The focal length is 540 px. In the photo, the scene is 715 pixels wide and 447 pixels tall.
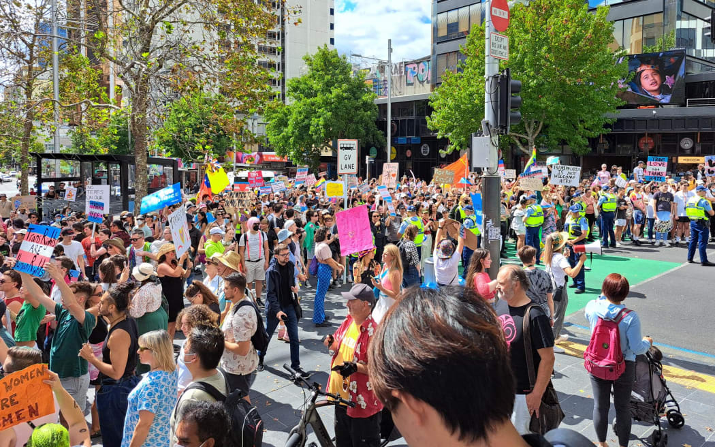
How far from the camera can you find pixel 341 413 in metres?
4.43

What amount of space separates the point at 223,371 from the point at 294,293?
2.58 metres

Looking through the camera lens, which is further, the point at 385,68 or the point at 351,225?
the point at 385,68

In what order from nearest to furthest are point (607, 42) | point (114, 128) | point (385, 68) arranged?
point (114, 128) → point (607, 42) → point (385, 68)

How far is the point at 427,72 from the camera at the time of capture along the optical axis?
159 feet

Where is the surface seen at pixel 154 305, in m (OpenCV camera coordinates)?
(-2.28, 0.92, 6.09)

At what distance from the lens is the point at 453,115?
3391cm

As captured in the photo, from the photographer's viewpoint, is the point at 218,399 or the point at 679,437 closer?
the point at 218,399

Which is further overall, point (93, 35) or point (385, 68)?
point (385, 68)

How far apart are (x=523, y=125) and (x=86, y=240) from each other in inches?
1068

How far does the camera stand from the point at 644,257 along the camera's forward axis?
1584 cm

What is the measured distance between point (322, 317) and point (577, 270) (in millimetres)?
4450

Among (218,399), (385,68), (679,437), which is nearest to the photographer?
(218,399)

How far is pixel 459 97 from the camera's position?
109ft

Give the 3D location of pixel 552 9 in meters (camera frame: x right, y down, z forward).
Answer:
(10.87, -11.89, 30.23)

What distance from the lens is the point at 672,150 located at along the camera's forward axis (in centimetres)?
3697

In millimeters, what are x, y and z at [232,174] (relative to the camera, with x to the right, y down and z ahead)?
(-8776, -3467, 38125)

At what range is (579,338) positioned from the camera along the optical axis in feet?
29.0

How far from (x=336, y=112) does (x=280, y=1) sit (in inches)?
1238

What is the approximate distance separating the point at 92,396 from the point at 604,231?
50.6 feet

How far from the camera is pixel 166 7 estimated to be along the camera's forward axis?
49.3 feet

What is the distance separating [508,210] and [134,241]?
12.8m

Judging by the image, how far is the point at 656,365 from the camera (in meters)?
5.30
